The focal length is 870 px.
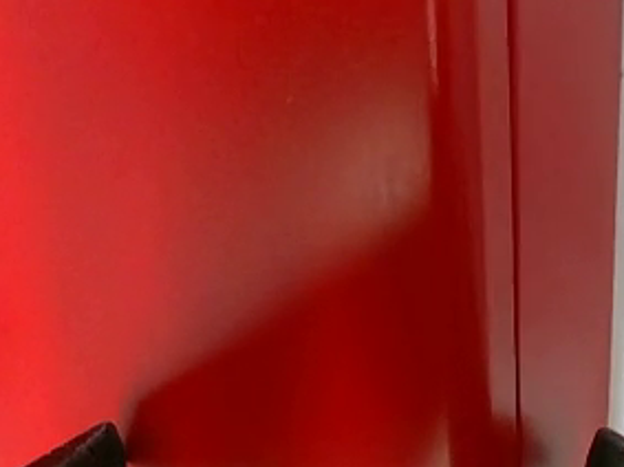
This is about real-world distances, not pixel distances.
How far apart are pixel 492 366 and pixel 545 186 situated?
0.092 ft

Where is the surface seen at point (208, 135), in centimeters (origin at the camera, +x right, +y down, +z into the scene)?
(-1.4, -1.3, 12.1)

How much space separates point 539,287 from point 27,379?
0.094m

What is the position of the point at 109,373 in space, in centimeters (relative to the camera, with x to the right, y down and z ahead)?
(-3.4, 2.4, 14.6)

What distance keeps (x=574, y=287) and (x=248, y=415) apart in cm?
5.7

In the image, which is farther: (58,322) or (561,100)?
(58,322)

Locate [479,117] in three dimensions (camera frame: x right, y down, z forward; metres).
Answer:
(0.020, -0.014, 0.104)

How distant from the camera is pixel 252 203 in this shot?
0.393ft

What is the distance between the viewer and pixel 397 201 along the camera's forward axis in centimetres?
10.8

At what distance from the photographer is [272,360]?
12.5cm

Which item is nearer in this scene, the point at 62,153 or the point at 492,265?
the point at 492,265

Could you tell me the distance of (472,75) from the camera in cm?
10.2

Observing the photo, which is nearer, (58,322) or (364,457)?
(364,457)

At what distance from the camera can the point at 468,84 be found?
0.102m

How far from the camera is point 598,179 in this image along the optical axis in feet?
0.478

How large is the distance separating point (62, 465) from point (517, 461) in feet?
0.213

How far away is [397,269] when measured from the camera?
11.0cm

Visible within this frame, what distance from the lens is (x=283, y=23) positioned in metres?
0.110

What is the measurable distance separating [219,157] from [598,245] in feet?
0.230

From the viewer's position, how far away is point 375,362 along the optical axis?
116 millimetres

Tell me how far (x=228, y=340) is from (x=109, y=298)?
24 millimetres
